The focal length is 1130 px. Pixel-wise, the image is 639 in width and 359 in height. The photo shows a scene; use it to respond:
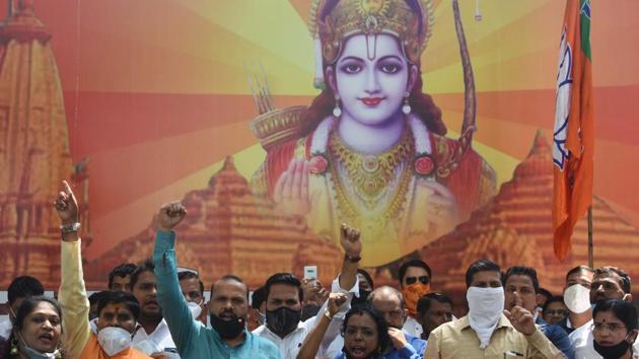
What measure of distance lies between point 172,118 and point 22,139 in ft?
4.06

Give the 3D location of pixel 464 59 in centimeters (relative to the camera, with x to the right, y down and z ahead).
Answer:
(126, -105, 986)

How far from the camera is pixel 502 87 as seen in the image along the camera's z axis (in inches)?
390

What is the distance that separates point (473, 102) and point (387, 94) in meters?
0.75

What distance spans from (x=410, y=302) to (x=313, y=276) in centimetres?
178

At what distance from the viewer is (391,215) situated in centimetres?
978

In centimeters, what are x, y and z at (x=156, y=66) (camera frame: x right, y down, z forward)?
(-137, -95, 955)

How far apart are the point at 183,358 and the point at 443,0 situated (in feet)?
17.8

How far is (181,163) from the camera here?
31.3 ft

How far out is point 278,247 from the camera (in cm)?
952

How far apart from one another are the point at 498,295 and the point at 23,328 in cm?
241

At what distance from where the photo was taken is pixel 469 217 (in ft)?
32.2

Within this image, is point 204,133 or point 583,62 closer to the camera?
point 583,62

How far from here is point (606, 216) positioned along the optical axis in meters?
9.87

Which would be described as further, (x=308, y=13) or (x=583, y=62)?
(x=308, y=13)

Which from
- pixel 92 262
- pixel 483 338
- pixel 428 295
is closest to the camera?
pixel 483 338

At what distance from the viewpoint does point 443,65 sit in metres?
9.86

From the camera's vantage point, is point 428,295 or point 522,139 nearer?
point 428,295

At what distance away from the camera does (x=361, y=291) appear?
7.15 m

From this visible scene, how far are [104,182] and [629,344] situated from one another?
4.98m

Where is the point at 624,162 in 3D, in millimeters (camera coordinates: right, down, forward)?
(2650, -146, 9859)

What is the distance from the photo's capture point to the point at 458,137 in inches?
388

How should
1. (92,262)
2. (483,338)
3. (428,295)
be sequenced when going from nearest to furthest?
1. (483,338)
2. (428,295)
3. (92,262)
